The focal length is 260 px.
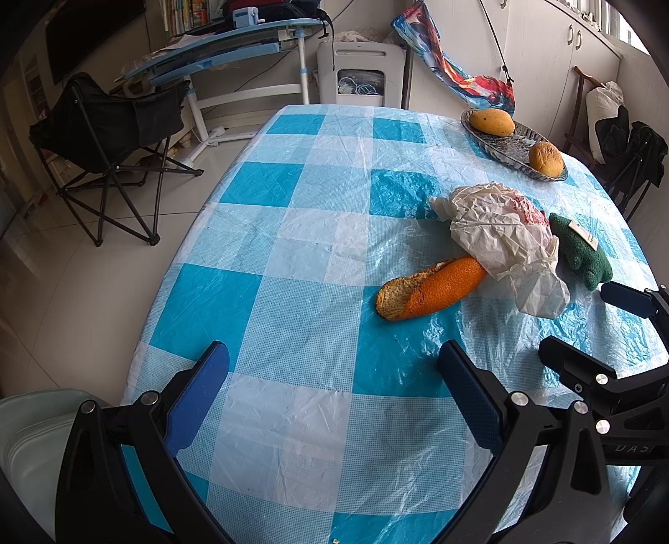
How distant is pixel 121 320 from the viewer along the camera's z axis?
1.919ft

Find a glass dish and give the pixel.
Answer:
(506,144)

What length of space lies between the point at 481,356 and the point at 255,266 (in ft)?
0.42

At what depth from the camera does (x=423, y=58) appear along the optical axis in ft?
2.23

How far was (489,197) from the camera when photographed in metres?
0.12

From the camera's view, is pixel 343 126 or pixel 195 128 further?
pixel 195 128

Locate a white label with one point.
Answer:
(584,236)

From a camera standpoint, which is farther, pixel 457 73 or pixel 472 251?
pixel 457 73

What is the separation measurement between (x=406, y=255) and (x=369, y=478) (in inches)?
4.53

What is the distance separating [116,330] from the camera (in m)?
0.56

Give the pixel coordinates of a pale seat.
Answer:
(25, 439)

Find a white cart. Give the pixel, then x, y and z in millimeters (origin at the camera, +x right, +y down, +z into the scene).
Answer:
[359,73], at (107, -805, 813)

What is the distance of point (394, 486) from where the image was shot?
0.245ft

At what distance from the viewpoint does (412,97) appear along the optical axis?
863 millimetres

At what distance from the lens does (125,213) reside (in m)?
0.86

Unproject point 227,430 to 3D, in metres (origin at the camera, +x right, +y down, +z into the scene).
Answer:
(-0.045, 0.068, 0.089)

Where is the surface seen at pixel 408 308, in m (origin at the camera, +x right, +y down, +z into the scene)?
(0.033, 0.016, 0.110)

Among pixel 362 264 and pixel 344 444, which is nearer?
pixel 344 444

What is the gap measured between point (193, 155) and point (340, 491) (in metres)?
1.37

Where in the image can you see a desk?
[233,53]

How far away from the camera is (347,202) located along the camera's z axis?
0.17 m

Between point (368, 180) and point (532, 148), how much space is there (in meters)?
0.20

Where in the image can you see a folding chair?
(109, 138)
